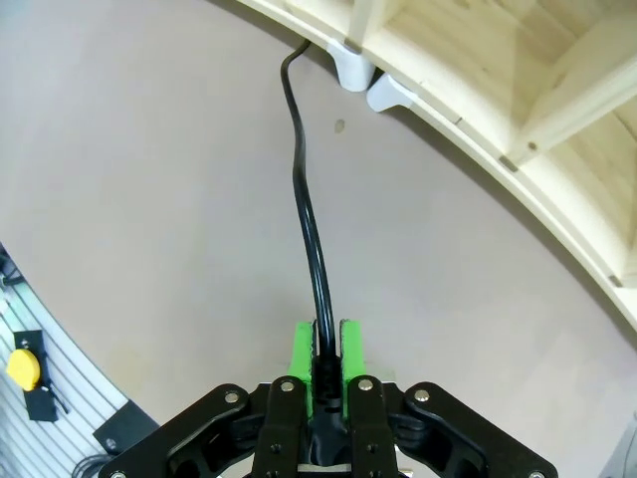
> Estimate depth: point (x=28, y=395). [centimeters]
Estimated at 40.1 centimeters.
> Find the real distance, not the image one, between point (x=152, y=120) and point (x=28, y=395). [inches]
I get 18.5 inches.
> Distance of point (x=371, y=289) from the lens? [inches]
That's 13.5 inches.
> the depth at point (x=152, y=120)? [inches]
Close to 13.8 inches.
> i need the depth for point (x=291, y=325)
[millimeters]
Its depth is about 333 millimeters.
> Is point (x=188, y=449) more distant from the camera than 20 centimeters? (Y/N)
N
